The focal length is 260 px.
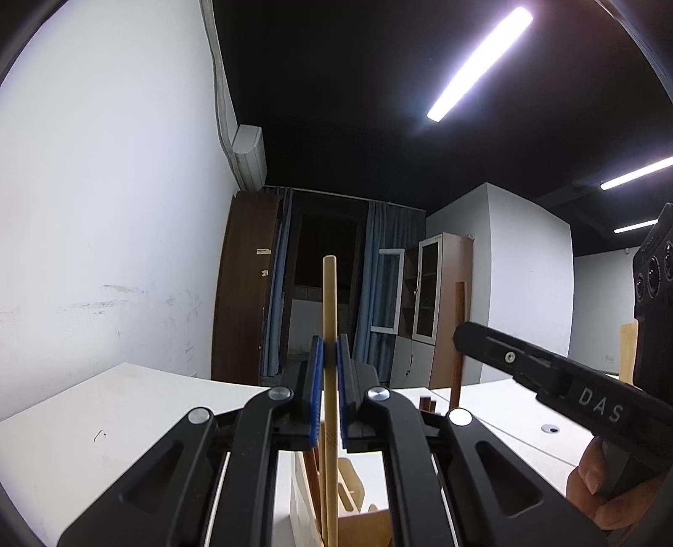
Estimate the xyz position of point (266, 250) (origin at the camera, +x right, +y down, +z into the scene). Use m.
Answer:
(-0.537, -0.258, 2.050)

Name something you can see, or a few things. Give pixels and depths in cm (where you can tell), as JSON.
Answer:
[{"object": "pale wooden chopstick", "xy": [329, 295], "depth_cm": 11.9}, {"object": "white table", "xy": [105, 421]}, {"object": "cream utensil holder", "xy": [352, 483]}]

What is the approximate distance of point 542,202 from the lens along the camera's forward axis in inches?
79.04

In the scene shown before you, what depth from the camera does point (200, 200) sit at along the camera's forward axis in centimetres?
135.9

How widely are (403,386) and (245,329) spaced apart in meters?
1.633

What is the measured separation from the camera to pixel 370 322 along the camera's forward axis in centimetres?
293.0

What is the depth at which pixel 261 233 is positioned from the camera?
205.2 cm

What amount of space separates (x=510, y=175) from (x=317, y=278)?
2534 mm

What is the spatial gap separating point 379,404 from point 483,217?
244.9 centimetres

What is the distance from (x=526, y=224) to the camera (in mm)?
1967

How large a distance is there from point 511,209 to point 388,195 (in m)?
1.495

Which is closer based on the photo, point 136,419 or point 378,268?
point 136,419

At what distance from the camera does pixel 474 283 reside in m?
2.082

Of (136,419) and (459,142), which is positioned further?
(459,142)

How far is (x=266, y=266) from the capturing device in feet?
6.705

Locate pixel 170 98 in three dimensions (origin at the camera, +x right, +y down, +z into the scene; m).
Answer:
(-0.674, -0.764, 0.704)

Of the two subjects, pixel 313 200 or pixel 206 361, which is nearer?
pixel 206 361

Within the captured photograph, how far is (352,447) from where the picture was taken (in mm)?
63
